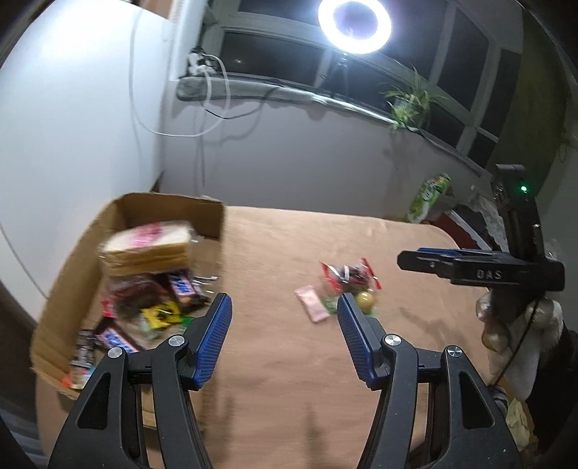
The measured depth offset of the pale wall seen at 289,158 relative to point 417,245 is 31.4 cm.
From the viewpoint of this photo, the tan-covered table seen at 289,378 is 18.9 cm away.
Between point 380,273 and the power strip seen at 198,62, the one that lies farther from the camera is the power strip seen at 198,62.
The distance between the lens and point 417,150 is 77.3 cm.
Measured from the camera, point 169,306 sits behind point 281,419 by 4.9 cm.
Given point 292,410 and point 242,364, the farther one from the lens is point 242,364.
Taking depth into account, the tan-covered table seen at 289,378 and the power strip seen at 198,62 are 94.0 cm apart.
